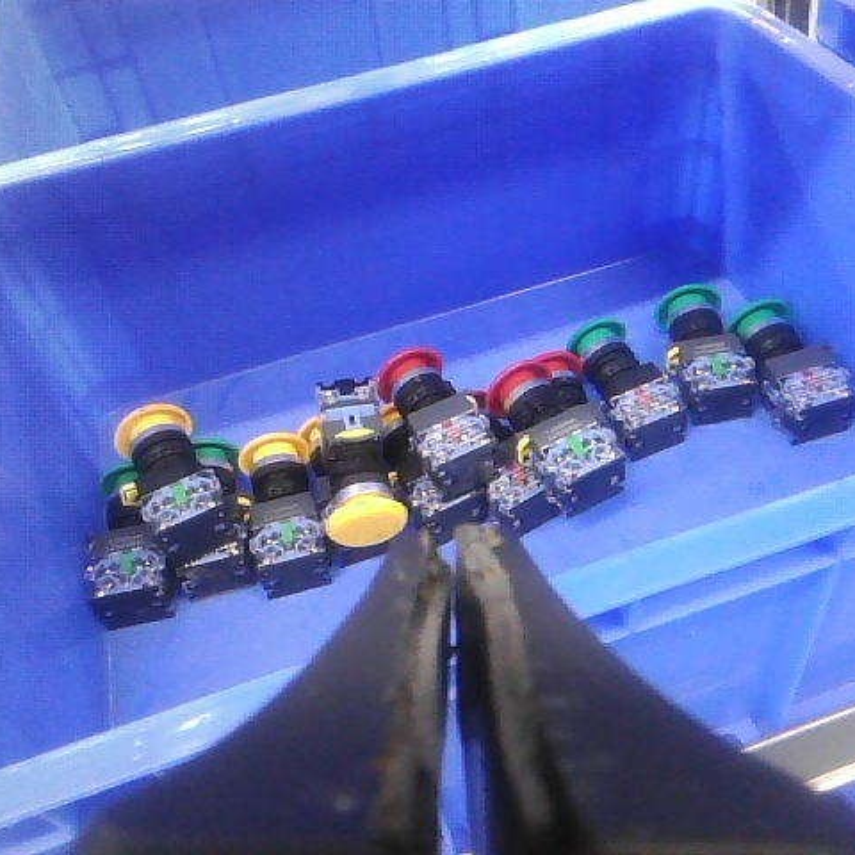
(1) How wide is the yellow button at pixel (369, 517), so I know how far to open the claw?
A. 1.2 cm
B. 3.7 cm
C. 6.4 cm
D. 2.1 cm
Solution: B.
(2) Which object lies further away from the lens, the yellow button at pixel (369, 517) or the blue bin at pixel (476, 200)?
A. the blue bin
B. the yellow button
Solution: A.
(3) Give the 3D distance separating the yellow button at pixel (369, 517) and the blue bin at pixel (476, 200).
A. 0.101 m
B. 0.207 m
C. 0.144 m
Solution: B.
